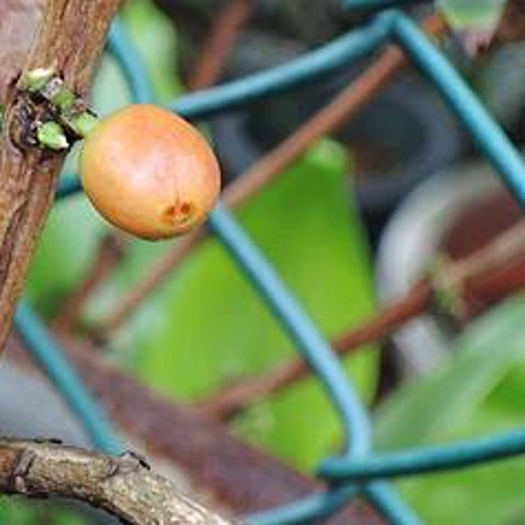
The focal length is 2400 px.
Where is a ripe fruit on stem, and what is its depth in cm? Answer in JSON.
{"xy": [151, 173], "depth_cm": 24.3}
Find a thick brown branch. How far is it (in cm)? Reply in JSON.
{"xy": [29, 477], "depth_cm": 25.5}
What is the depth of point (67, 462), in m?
0.251
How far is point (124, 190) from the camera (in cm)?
24.4
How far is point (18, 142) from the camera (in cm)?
25.5
